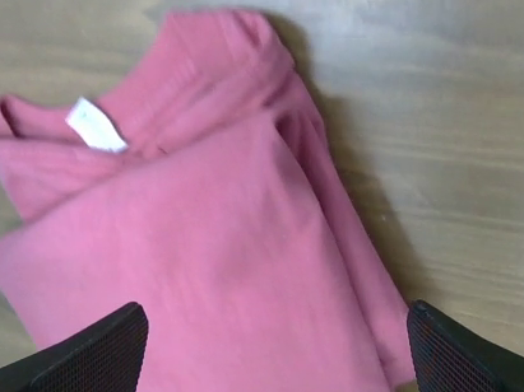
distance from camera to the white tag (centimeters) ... 28.8
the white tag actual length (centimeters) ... 3.6
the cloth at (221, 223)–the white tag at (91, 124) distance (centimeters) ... 11.3
